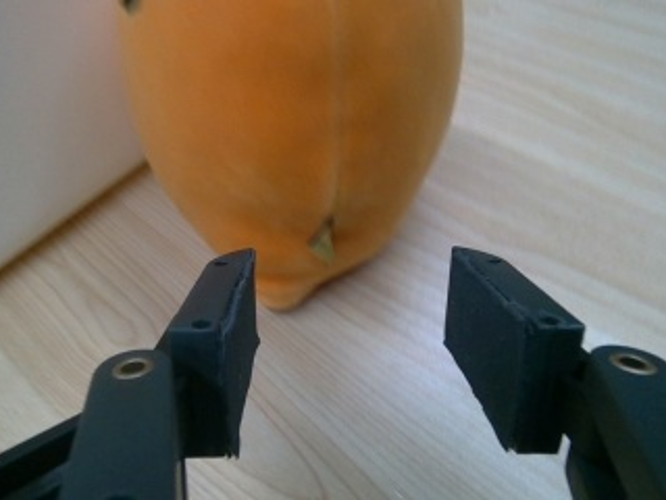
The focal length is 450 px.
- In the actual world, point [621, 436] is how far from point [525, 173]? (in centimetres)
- Roughly 18.8 centimetres
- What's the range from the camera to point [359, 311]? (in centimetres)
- Roughly 18.2 centimetres
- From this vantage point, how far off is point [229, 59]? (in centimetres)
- Roughly 10.8 centimetres
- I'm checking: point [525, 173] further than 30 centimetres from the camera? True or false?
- False
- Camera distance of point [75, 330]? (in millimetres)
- Roughly 176 millimetres
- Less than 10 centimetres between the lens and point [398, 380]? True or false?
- False
